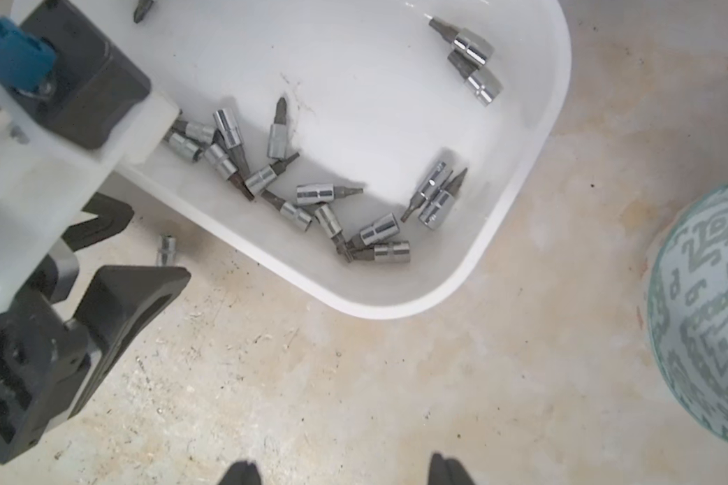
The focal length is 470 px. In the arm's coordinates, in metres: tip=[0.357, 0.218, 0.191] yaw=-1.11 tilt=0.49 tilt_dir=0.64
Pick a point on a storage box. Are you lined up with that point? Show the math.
Storage box: pixel (562, 68)
Spot straight below the gripper: (378, 299)
Offset right in the picture ≈ 0.079 m
Offset up in the picture ≈ 0.106 m
Picture right, in the arm's axes = (cos(yaw), sin(yaw)) = (cos(-1.11), sin(-1.11)) = (0.445, -0.896)
Picture up, in the arm's axes = (-sin(yaw), cos(yaw)) = (0.896, 0.445)
Move = offset right × picture right + offset up × picture up = 0.079 × (0.445, -0.896) + 0.106 × (0.896, 0.445) = (0.130, -0.024) m
Goal = tip + move = (0.357, 0.218) + (0.130, -0.024) = (0.487, 0.194) m
Distance to move = √(0.130² + (-0.024)²) = 0.132 m
Lined up (within 0.02 m)? 0.132 ≥ 0.02, so no
